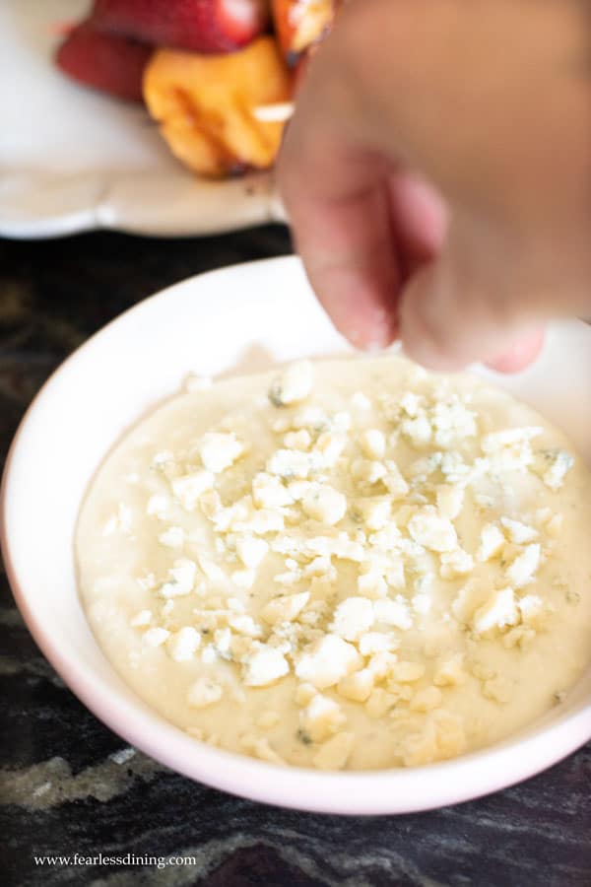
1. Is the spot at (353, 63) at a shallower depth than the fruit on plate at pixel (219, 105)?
yes
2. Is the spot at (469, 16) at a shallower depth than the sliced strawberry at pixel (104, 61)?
yes
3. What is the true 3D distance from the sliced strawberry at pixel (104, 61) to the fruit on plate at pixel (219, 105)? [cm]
distance from the sliced strawberry at pixel (104, 61) to the fruit on plate at pixel (219, 105) is roughly 6.0 centimetres
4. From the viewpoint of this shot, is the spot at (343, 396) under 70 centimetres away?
yes
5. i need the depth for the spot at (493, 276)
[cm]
The spot at (493, 276) lies at roughly 23.7 centimetres from the camera.
